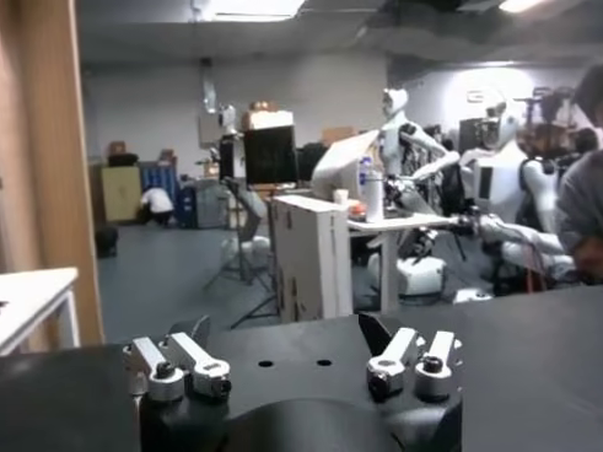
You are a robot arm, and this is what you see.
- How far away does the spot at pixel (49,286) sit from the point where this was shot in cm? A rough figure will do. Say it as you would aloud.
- ninety-six centimetres
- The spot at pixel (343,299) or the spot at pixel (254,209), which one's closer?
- the spot at pixel (343,299)
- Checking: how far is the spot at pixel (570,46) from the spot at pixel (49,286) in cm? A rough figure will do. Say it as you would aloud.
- nine hundred twenty centimetres
